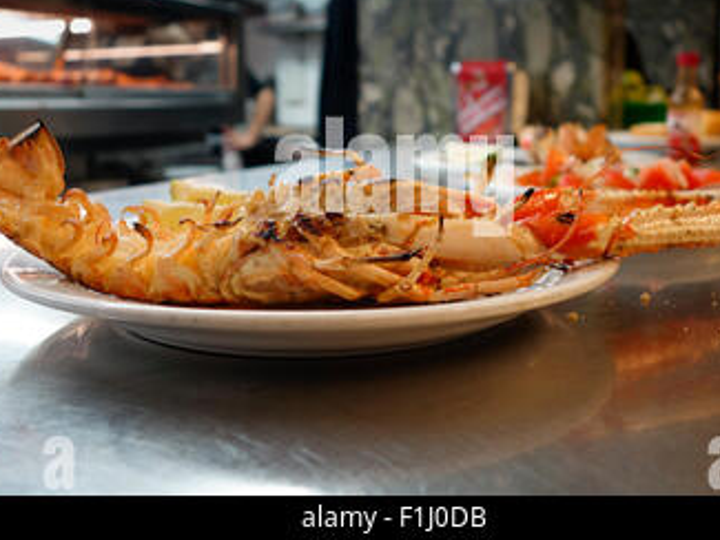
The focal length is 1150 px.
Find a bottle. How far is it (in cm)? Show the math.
Position in the image: (685, 109)
Edges: (683, 158), (687, 52)
Size in the image = √((687 - 683)² + (158 - 52)²) = 106 px
Real size ≈ 11.7 cm
Distance from the camera = focal length × real size / size in the image = 1150 × 11.7 / 106 = 126.9 cm
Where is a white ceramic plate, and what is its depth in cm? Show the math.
Position in the image: (297, 319)
Edges: (5, 284), (608, 279)
Size in the image = √((608 - 5)² + (284 - 279)²) = 603 px
Real size ≈ 21.9 cm
Distance from the camera = focal length × real size / size in the image = 1150 × 21.9 / 603 = 41.8 cm
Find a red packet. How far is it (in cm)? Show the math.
Position in the image: (481, 98)
Edges: (481, 133), (484, 63)
Size in the image = √((484 - 481)² + (133 - 63)²) = 70 px
Real size ≈ 8.5 cm
Distance from the camera = focal length × real size / size in the image = 1150 × 8.5 / 70 = 139.6 cm
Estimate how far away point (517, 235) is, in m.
0.478
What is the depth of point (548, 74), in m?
1.646
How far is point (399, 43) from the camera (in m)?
1.763
